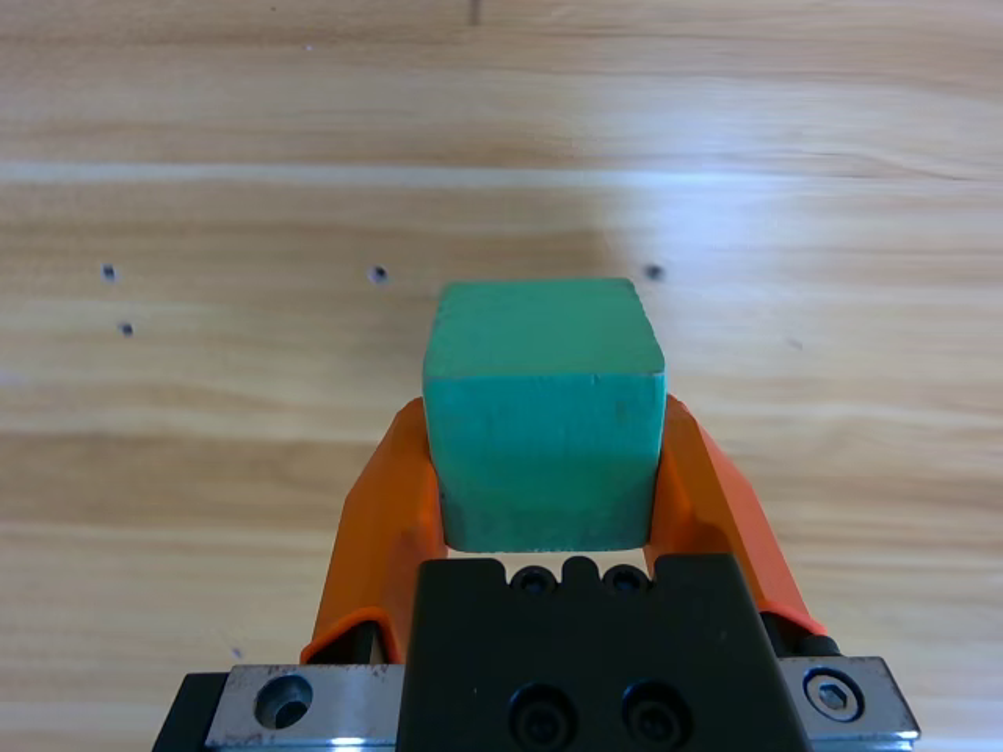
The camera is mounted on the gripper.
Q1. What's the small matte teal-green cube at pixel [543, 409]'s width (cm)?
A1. 4.0 centimeters.

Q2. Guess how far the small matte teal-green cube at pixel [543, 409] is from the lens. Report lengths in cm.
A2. 10.5 centimeters.

